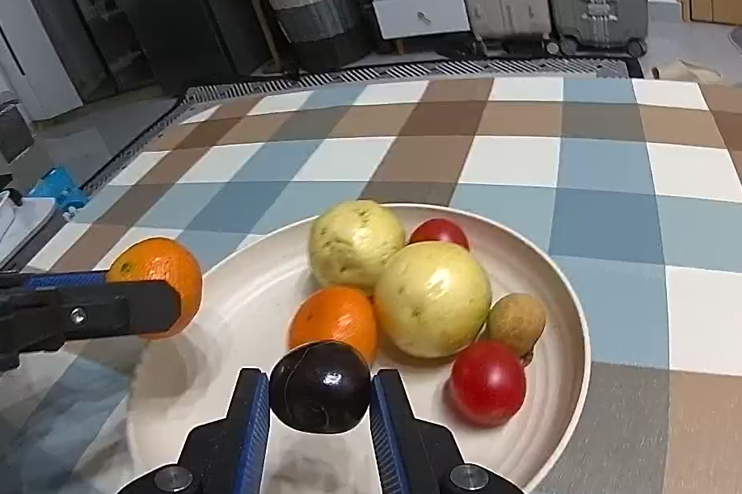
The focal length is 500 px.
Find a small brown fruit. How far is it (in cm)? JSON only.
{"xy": [517, 320], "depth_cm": 19.2}
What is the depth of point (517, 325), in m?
0.191
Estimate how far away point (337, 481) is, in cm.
18.6
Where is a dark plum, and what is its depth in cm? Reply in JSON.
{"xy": [319, 387], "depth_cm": 12.0}
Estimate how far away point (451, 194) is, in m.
0.317
